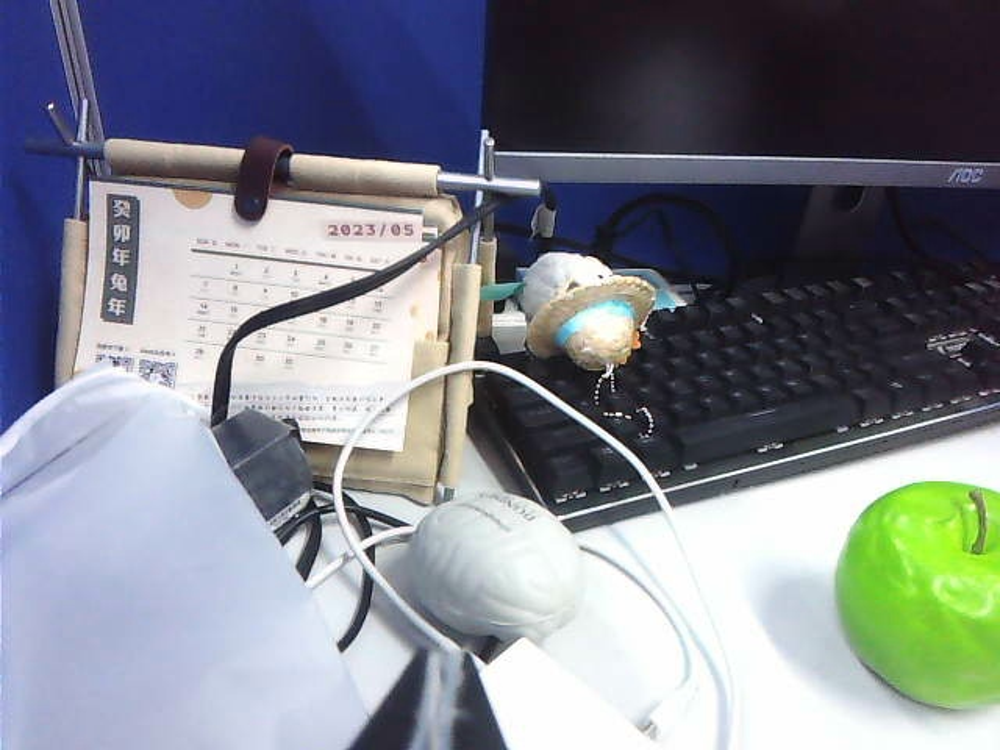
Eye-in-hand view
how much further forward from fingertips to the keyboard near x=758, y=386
287 mm
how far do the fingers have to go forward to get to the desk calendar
256 mm
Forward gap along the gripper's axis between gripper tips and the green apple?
124 mm
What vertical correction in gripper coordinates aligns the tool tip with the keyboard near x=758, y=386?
down: 121 mm
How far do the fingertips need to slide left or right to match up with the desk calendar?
left: 153 mm
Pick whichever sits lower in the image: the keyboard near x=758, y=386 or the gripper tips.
the gripper tips
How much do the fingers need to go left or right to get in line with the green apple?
right: 150 mm
